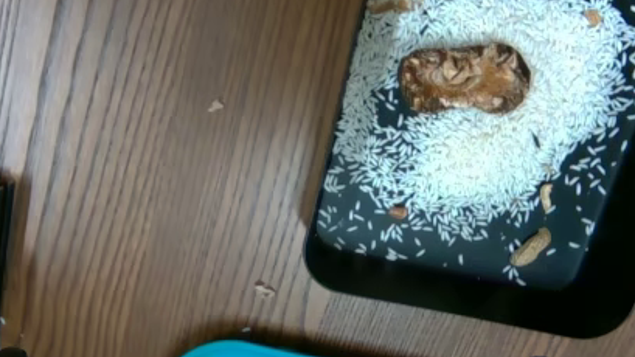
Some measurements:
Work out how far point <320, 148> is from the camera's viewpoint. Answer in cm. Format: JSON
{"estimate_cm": 29.5}
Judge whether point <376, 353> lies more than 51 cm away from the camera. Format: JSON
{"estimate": false}
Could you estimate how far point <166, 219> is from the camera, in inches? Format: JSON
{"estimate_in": 11.8}
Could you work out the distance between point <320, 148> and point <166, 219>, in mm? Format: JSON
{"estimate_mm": 102}
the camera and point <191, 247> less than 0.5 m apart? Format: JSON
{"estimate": true}
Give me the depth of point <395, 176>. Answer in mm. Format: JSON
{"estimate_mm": 299}
